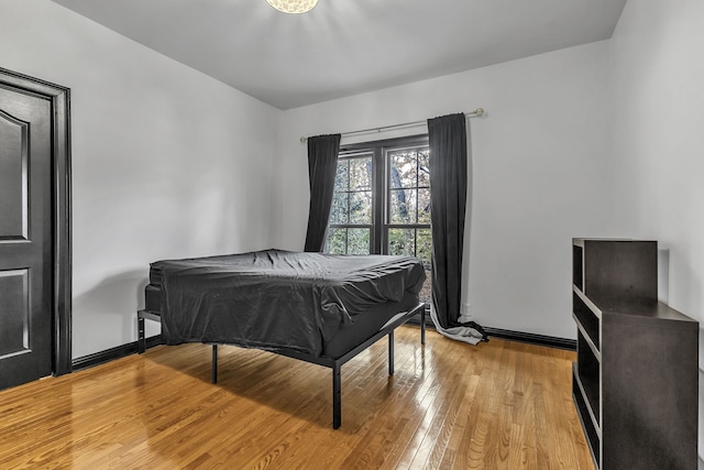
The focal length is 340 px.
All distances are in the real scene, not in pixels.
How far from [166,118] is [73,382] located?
226 centimetres

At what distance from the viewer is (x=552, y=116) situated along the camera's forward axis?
119 inches

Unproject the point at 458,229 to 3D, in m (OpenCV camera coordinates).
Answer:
(1.03, -0.05, 3.29)

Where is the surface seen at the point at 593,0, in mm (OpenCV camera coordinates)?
(1655, -1606, 2334)

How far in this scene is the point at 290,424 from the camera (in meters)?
1.85

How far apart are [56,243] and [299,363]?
6.39 ft

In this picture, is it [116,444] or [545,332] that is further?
[545,332]

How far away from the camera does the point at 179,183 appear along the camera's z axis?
3.29 metres

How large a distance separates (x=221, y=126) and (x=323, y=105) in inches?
50.1

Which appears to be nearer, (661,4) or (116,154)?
(661,4)

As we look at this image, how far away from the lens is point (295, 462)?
1537mm

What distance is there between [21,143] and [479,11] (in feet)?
10.8

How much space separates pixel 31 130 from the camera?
2.32 m

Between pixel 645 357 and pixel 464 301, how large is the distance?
82.2 inches

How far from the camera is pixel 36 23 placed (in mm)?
2320

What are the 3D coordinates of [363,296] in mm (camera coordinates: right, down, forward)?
(67, 357, 1974)

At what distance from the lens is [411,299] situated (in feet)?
9.32

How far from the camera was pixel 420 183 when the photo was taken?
3.73 metres

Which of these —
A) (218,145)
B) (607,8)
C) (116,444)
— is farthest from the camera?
(218,145)

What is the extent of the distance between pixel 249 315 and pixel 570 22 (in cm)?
315

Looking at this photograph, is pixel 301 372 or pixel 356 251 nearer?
pixel 301 372

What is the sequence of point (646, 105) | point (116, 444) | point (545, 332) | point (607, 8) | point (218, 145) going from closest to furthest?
point (116, 444) → point (646, 105) → point (607, 8) → point (545, 332) → point (218, 145)

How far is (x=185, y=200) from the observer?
335 centimetres
